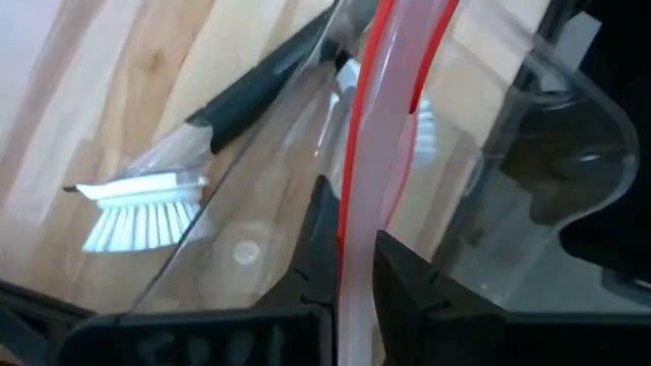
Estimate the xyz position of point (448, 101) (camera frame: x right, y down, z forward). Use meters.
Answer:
(0.110, -0.079, 0.303)

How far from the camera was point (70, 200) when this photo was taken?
268 millimetres

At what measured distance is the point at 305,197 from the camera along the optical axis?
0.952ft

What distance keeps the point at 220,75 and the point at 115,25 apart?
8.5 centimetres

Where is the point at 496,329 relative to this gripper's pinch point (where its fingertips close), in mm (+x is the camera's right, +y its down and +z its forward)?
(11, -1, -69)

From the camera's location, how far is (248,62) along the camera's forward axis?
0.911 feet

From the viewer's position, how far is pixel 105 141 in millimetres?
266

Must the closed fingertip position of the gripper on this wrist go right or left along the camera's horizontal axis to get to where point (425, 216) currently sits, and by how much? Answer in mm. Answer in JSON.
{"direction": "right", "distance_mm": 75}

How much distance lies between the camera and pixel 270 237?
29.1cm

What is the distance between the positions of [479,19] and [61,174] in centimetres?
38.7

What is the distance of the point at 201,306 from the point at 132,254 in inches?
2.92

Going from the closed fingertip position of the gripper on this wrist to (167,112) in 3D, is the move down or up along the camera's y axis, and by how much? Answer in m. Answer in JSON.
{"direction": "up", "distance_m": 0.080}

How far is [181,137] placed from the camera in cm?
23.8

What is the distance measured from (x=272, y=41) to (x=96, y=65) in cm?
13.9

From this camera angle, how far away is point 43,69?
249 mm

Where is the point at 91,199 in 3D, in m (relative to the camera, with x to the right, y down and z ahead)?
(-0.196, 0.011, 0.269)

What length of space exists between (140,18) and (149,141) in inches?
3.78

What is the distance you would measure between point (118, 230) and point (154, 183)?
0.167 feet

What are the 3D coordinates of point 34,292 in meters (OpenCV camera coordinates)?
(-0.236, 0.085, 0.261)

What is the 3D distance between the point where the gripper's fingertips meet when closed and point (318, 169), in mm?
184

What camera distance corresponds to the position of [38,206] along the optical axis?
26.3 cm

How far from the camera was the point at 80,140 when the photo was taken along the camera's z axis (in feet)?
0.860
